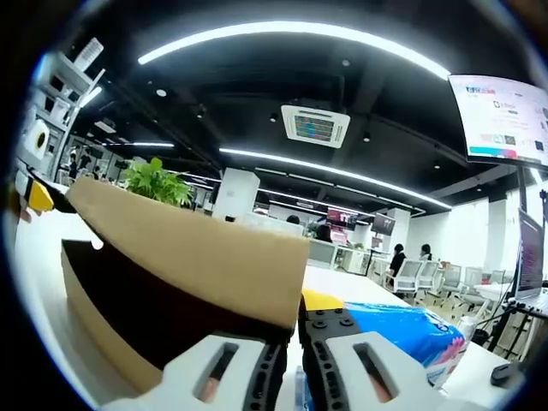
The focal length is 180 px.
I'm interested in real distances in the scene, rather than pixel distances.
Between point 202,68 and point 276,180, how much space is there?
388.1 cm

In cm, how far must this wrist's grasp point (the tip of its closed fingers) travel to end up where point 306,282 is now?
59.1

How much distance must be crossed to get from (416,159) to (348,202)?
2766 millimetres

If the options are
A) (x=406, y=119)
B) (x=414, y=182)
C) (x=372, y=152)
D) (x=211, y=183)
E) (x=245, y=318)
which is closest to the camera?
(x=245, y=318)

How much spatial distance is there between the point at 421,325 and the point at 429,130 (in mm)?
3029

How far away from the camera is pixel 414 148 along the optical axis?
2.50 metres

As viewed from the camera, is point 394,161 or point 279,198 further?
point 279,198

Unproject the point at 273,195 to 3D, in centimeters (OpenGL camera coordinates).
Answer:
(-47.4, 39.4, -548.2)

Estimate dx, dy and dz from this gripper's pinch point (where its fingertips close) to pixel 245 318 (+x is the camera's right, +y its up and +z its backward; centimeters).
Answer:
(-3.1, 0.7, 6.0)

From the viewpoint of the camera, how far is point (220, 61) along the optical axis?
5.369ft

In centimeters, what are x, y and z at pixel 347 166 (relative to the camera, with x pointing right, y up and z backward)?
(133.7, 97.1, -394.7)

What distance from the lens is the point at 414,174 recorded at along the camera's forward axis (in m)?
3.27

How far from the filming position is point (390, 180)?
3.96 m

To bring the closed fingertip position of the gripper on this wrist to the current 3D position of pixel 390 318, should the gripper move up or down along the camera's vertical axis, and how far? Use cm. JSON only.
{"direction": "down", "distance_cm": 5.2}

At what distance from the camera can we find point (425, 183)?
3.48 metres

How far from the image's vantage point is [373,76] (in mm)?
1516

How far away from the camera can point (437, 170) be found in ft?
9.22

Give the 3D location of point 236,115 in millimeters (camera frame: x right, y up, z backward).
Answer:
(-946, 1686, -2850)

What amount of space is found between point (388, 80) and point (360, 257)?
492.9cm

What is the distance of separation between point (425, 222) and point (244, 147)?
5811 millimetres

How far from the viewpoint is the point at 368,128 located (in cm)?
246.9

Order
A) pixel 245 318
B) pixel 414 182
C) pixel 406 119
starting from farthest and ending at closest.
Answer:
pixel 414 182 → pixel 406 119 → pixel 245 318

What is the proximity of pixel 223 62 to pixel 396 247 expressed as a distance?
3949 mm

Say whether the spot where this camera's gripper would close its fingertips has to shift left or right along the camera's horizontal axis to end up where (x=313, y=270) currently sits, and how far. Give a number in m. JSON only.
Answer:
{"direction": "right", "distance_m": 0.128}

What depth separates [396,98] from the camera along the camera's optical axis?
66.65 inches

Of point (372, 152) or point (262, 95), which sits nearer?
point (262, 95)
